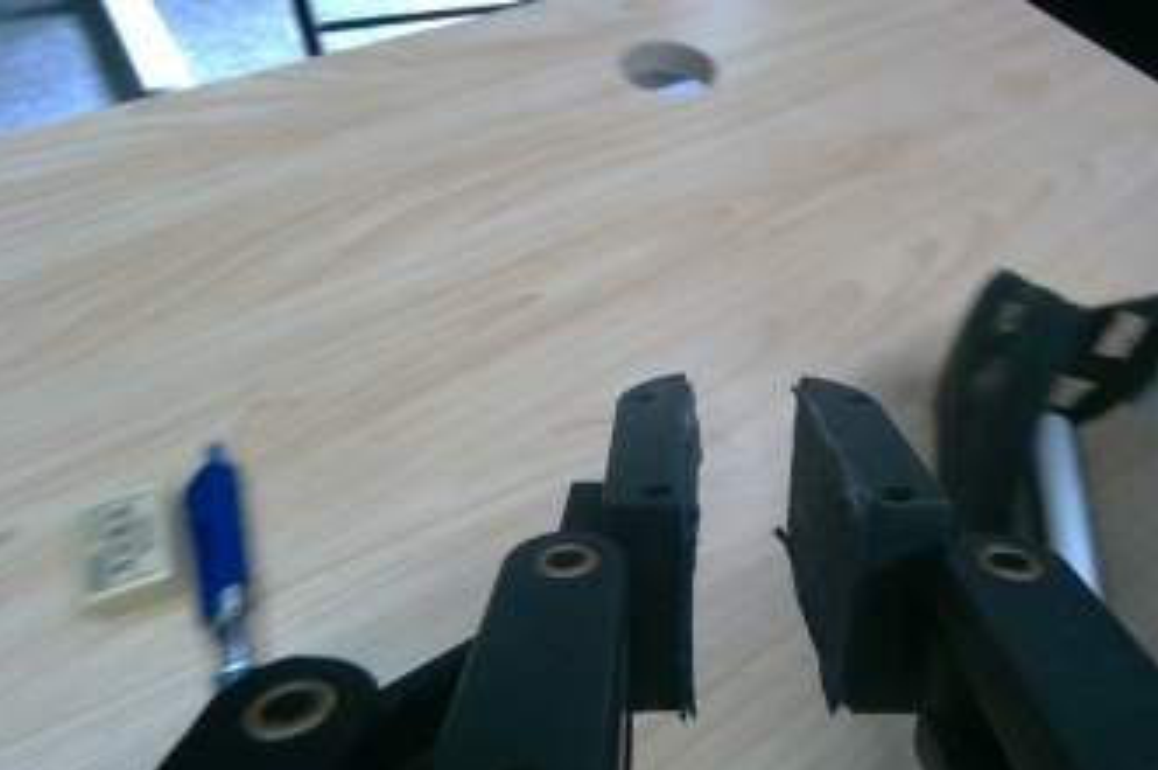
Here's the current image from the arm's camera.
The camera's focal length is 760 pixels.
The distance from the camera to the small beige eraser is 21 cm.
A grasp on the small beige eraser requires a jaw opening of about 2 cm.
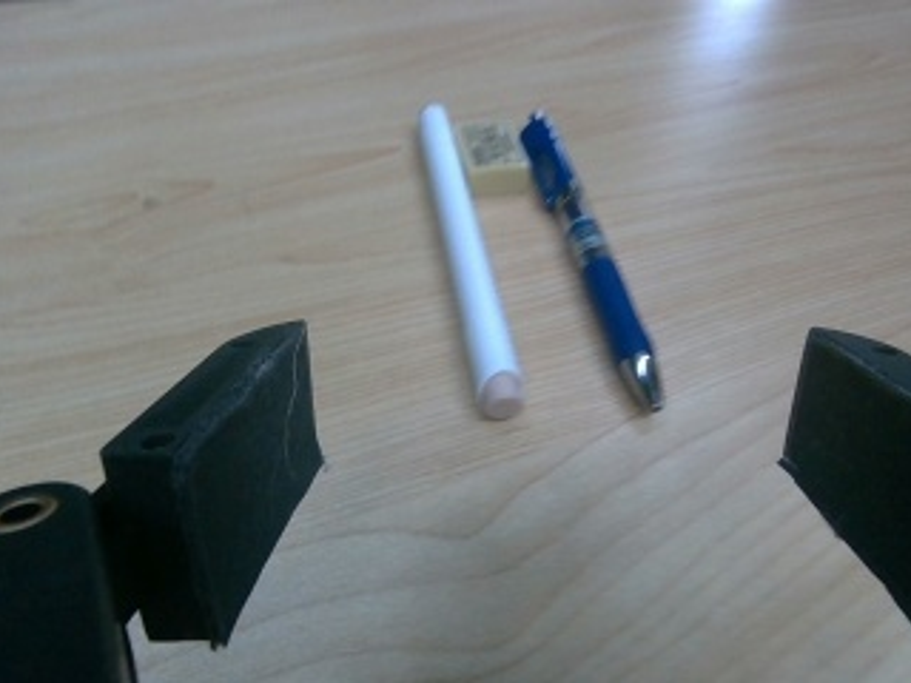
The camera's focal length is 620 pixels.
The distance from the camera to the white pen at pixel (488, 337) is 17 cm.
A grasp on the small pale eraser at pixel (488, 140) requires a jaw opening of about 2 cm.
